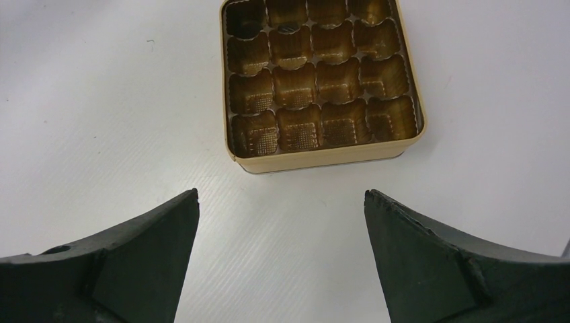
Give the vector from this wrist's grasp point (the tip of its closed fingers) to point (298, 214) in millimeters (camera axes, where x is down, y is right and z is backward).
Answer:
(38, 17, -153)

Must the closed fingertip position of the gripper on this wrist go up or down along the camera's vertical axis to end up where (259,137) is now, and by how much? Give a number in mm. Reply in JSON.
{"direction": "up", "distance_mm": 44}

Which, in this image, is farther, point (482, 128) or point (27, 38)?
point (27, 38)

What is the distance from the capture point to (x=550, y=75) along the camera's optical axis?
1.049ft

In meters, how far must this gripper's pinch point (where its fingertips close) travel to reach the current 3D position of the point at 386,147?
0.150

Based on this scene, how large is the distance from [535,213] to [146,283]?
354 millimetres

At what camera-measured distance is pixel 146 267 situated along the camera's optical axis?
0.304 ft

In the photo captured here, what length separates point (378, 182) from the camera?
1.000 ft

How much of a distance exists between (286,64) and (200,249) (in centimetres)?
22.3

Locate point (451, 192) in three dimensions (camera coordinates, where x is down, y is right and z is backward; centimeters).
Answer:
(3.1, 17.3, -29.7)

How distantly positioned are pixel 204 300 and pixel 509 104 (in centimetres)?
38.4

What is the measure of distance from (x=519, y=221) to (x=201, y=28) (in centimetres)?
41.4

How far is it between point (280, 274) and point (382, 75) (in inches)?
9.25

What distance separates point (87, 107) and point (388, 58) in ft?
1.147

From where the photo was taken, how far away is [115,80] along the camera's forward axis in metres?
0.355

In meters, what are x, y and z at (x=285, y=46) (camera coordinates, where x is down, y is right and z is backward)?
(-0.126, 0.002, -0.316)

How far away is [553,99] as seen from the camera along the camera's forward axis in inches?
12.33

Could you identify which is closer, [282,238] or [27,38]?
[282,238]

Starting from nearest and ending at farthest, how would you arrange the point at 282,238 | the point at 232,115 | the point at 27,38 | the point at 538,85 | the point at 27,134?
the point at 232,115
the point at 282,238
the point at 538,85
the point at 27,134
the point at 27,38

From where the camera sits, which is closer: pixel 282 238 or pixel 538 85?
pixel 282 238

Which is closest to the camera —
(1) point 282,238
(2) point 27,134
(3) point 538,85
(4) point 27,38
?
(1) point 282,238

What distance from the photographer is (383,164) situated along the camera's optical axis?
12.16 inches

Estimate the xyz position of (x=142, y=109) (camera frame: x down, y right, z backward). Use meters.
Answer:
(-0.063, -0.168, -0.343)

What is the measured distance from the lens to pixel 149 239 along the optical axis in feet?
0.310

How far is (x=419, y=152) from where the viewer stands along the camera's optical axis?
12.17 inches

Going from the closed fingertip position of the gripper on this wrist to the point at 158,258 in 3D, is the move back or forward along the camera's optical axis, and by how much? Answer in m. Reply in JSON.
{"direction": "back", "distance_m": 0.049}

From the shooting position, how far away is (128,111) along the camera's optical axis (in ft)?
1.128
